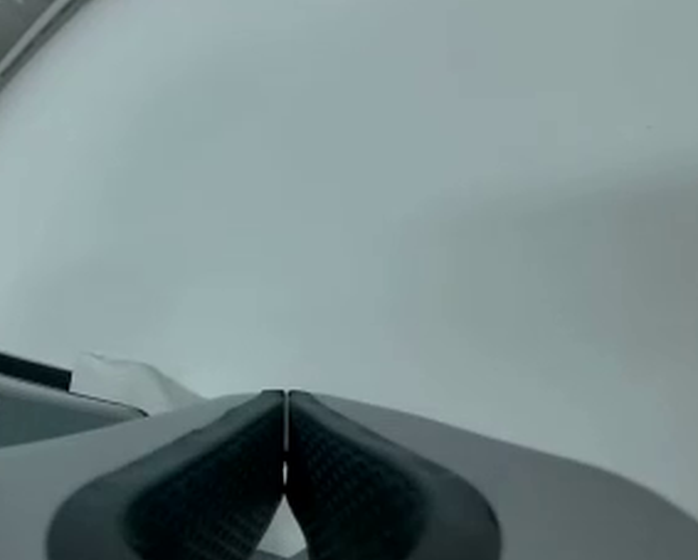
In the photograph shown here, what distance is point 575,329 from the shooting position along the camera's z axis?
0.588 ft

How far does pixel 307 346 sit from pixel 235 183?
158 mm

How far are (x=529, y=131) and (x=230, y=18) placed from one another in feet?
1.372

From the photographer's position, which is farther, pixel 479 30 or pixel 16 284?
pixel 16 284

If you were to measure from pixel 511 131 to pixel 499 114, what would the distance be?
16 millimetres

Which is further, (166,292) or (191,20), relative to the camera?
(191,20)

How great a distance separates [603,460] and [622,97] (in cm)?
20.4

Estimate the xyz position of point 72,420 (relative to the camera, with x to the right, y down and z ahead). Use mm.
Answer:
(-112, 64, 131)

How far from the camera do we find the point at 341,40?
30.1 centimetres

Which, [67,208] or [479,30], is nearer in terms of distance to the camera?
[479,30]

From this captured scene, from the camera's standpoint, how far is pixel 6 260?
47.4 cm

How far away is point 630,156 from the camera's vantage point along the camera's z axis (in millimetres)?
184

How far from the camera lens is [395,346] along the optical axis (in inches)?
8.43

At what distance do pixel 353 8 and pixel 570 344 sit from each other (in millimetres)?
343

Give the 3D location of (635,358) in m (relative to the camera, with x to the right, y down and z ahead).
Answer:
(0.139, 0.043, 0.164)

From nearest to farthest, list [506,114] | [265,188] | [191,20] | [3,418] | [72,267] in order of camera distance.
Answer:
1. [3,418]
2. [506,114]
3. [265,188]
4. [72,267]
5. [191,20]

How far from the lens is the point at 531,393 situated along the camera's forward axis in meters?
0.181

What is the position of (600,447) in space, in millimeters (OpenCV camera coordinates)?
(119, 82, 161)

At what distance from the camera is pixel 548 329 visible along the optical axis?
0.606ft

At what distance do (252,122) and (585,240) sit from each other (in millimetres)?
283

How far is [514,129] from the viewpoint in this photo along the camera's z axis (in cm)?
21.7

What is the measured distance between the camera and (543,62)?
0.218m

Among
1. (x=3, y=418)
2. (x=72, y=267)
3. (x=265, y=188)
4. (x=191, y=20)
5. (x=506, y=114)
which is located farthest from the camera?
(x=191, y=20)
